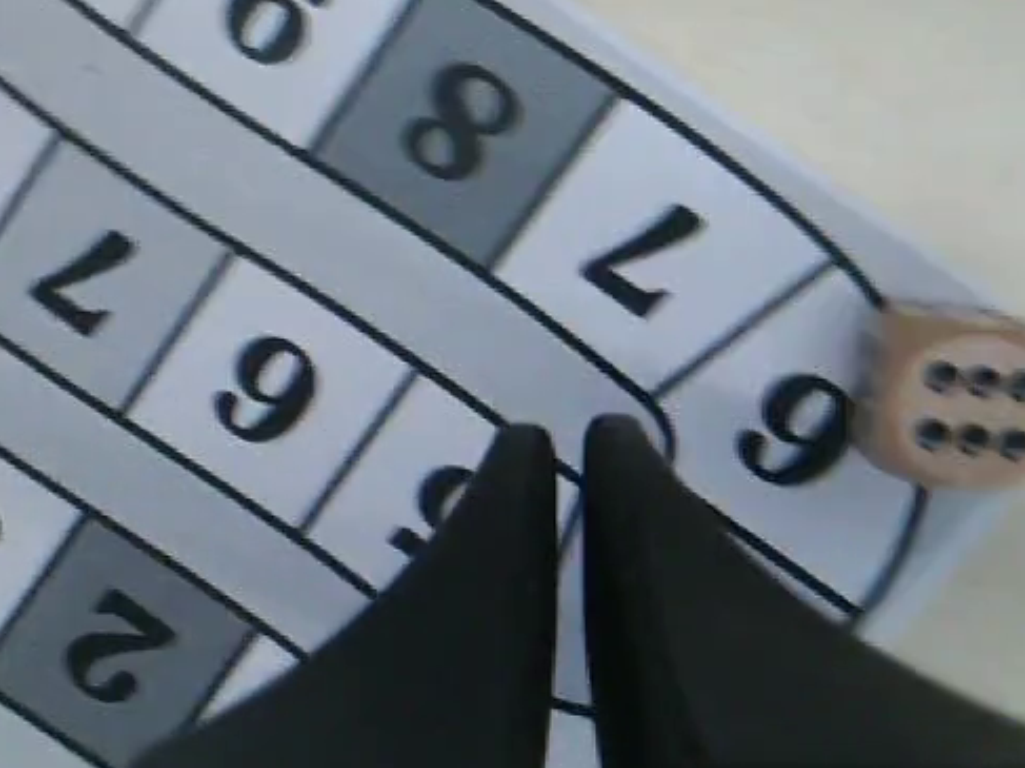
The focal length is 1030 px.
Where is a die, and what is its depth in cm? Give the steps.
Location: (960, 394)
Edges: (949, 486), (984, 315)
Apparent size = √((984 − 949)² + (486 − 315)²) = 175 px
Actual size ≈ 2.9 cm
Distance = focal length × actual size ÷ apparent size = 1030 × 2.9 ÷ 175 = 17.1 cm
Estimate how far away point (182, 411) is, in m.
0.221
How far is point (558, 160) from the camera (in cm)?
20.7
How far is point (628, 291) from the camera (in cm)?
20.7
